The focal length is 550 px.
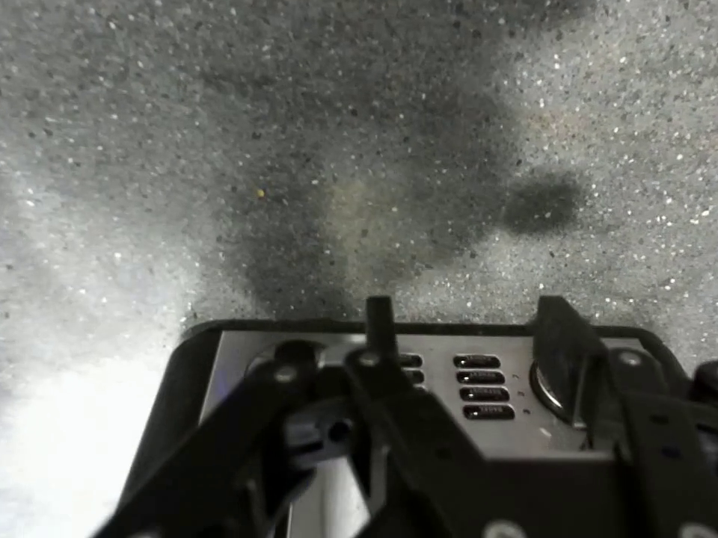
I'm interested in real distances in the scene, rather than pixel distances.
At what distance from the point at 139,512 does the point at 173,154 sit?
0.184m

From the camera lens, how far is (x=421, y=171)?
248 mm

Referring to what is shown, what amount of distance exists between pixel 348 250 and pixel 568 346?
0.490 ft

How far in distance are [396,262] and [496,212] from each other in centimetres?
5.5

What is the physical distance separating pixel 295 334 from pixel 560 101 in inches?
6.67

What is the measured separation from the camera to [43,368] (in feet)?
1.061

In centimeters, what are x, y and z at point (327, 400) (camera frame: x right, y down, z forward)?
(-0.7, 2.8, 11.7)

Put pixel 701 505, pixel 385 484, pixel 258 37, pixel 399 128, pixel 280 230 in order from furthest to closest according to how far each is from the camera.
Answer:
pixel 280 230
pixel 399 128
pixel 258 37
pixel 385 484
pixel 701 505

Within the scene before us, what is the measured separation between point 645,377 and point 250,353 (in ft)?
0.631

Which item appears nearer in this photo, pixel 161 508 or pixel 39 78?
pixel 161 508

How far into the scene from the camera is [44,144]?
0.764ft

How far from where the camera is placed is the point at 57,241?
265 mm

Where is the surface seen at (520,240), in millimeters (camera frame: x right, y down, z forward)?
(82, -14, 276)

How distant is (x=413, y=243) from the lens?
27.4 cm

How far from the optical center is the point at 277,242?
27.0 cm

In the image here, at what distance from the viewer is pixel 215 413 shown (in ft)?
0.344

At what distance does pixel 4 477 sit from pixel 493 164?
1.308ft

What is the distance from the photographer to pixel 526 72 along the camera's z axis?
0.220m

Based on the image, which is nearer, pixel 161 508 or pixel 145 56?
pixel 161 508

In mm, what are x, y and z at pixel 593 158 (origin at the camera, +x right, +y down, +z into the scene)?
(106, -50, 247)

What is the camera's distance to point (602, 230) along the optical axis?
0.895 ft

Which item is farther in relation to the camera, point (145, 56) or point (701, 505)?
point (145, 56)

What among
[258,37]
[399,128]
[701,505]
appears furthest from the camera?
[399,128]
